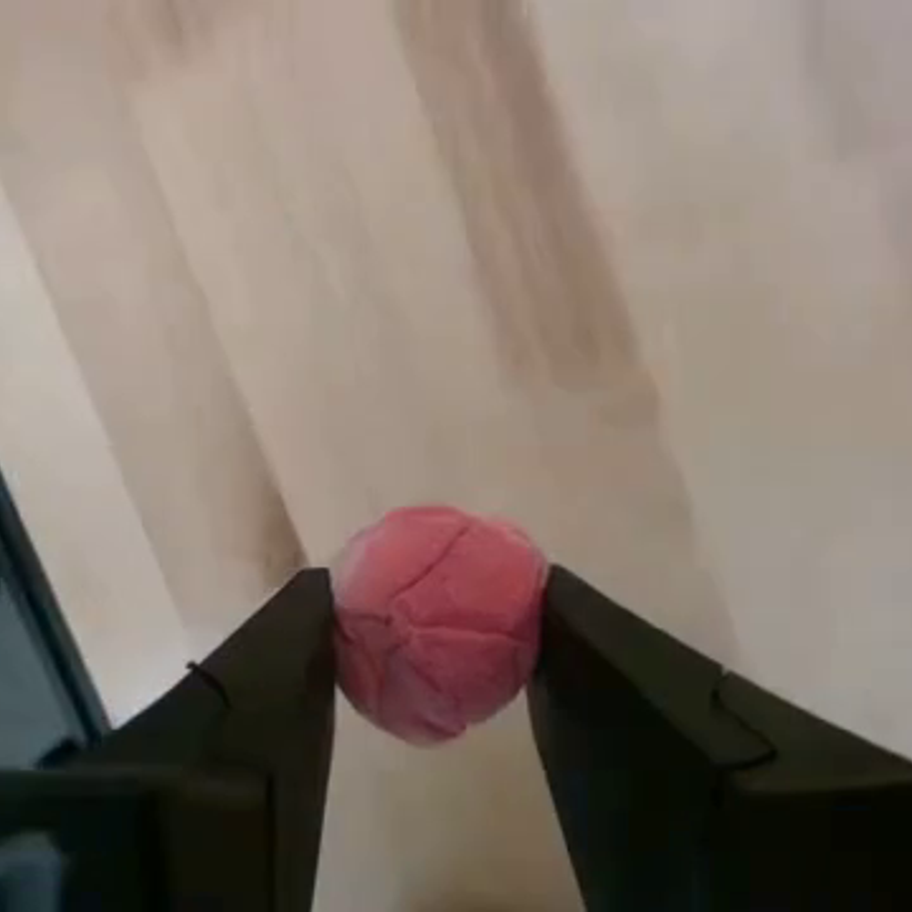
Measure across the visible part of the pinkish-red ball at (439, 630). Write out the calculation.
Physical span: about 2.7 cm
Edges: (439, 507), (439, 741)
Apparent span = 741 - 507 = 234 px
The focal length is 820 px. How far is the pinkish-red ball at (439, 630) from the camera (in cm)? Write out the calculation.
Distance = focal length * physical span / apparent span = 820 * 2.7 / 234 = 9.5 cm
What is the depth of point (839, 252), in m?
0.148
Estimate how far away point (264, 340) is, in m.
0.199
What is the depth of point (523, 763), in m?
0.203
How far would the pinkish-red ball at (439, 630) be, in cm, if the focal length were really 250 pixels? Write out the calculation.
Distance = focal length * physical span / apparent span = 250 * 2.7 / 234 = 2.9 cm
